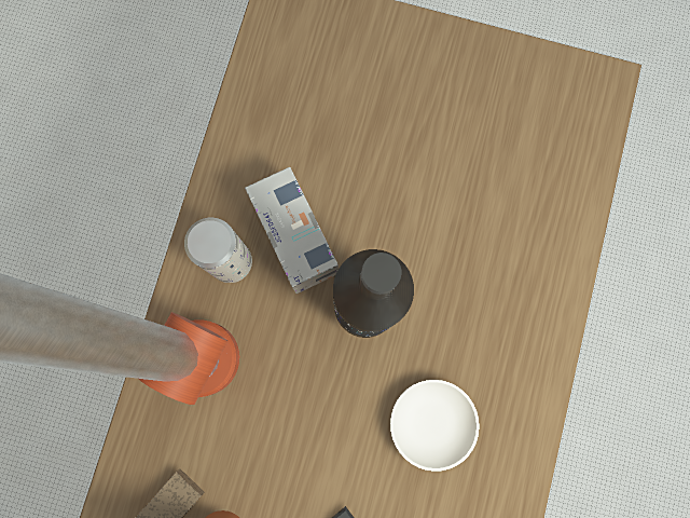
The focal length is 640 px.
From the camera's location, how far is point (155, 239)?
5.496 ft

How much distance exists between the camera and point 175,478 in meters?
0.723

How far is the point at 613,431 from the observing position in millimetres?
1608

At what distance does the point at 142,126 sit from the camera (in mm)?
1724

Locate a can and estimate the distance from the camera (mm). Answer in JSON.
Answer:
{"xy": [218, 249], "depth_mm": 652}

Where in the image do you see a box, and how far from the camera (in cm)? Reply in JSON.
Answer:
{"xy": [292, 230], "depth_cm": 71.7}

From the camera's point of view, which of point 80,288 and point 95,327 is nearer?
point 95,327

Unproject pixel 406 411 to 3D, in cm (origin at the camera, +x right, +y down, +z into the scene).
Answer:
(7.3, 18.0, 75.2)

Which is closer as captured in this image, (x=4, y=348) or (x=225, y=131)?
(x=4, y=348)

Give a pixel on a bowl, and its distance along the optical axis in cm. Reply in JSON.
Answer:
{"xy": [435, 425], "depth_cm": 75.3}

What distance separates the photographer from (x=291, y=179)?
72.6 cm

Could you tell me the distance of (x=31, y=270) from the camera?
1.659 metres

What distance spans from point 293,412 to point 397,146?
13.94 inches

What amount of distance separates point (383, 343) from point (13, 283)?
0.473 m

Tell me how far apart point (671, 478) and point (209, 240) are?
1452 millimetres

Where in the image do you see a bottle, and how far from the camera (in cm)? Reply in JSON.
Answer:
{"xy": [372, 300], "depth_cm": 54.1}

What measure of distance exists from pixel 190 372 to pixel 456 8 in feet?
4.880

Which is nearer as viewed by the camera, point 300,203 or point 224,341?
point 224,341

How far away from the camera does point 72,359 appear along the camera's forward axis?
438 mm

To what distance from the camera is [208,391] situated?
726mm

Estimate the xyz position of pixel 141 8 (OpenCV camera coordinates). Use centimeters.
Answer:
(-56.7, -70.0, 177.9)
